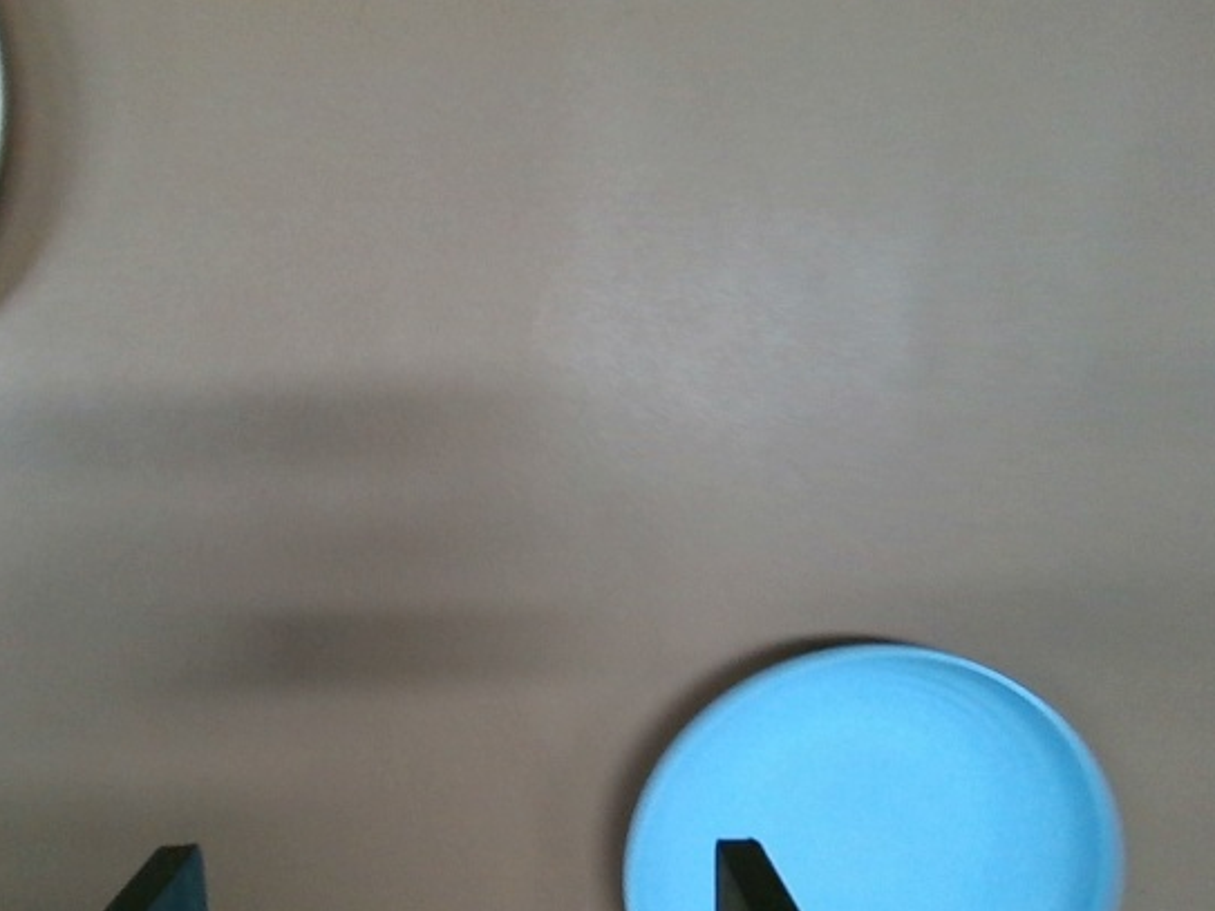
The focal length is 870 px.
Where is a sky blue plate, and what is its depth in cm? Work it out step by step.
Location: (929, 813)
Edges: (625, 861), (1115, 811)
Apparent size = √((1115 - 625)² + (861 - 811)²) = 493 px
True size ≈ 19.5 cm
Distance from the camera = focal length × true size / apparent size = 870 × 19.5 / 493 = 34.4 cm
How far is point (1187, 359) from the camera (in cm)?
33.6
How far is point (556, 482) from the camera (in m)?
0.35
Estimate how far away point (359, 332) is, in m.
0.34
